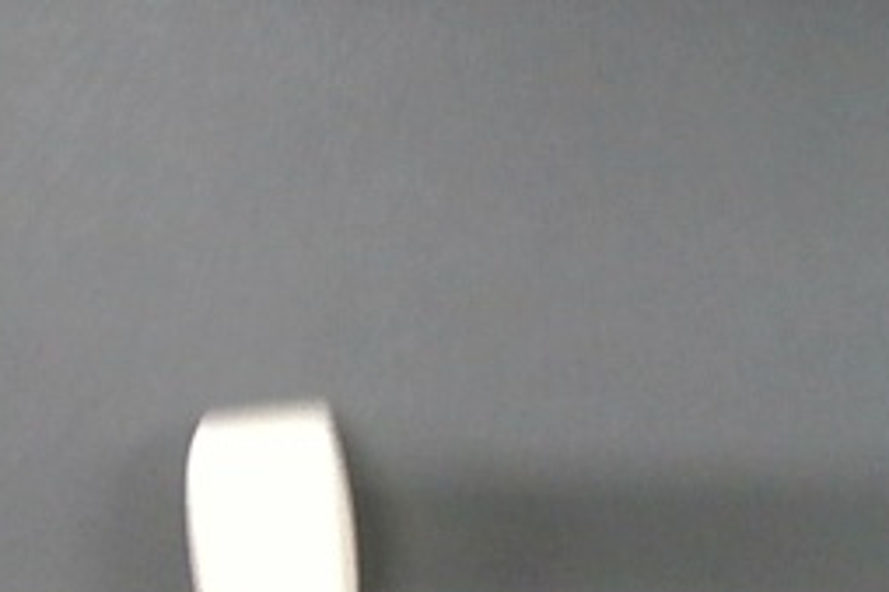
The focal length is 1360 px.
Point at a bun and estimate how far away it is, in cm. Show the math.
Position in the image: (274, 544)
Endpoints: (186, 555), (354, 539)
Size in the image = √((354 - 186)² + (555 - 539)²) = 169 px
True size ≈ 4.0 cm
Depth = focal length × true size / size in the image = 1360 × 4.0 / 169 = 32.2 cm
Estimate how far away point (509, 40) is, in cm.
33.3
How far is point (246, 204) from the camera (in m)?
0.34
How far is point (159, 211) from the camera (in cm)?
33.8
